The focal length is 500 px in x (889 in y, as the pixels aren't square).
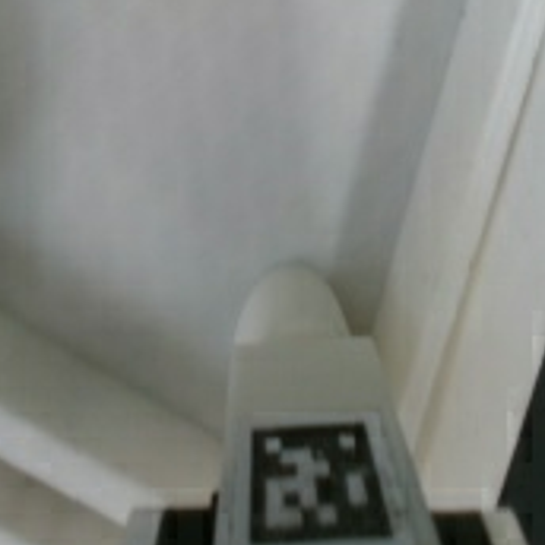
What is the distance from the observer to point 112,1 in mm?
120

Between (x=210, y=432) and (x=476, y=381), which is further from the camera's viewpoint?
(x=210, y=432)

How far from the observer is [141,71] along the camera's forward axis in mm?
123

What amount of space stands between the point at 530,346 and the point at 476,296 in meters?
0.01

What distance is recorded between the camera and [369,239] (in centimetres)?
13.3

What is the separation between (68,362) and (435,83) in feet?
0.34

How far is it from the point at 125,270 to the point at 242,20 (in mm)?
47

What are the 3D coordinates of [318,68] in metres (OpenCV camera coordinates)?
(0.012, -0.029, 0.125)

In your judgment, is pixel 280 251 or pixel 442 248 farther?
pixel 280 251

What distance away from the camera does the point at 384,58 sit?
126 millimetres

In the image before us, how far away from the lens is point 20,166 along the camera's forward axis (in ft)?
0.41

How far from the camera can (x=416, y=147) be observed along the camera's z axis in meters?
0.13

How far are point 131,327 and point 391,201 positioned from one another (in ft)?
0.23

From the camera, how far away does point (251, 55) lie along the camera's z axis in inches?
4.88

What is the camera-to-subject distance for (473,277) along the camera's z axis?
0.11 metres

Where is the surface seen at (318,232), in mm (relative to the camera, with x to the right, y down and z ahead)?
(12, -6, 132)

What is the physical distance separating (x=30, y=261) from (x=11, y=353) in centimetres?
1.4

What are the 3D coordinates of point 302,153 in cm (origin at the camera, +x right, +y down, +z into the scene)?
(0.8, -1.7, 12.9)

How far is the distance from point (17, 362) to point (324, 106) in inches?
3.25

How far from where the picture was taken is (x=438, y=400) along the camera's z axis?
114 millimetres

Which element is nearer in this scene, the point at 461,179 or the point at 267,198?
the point at 461,179
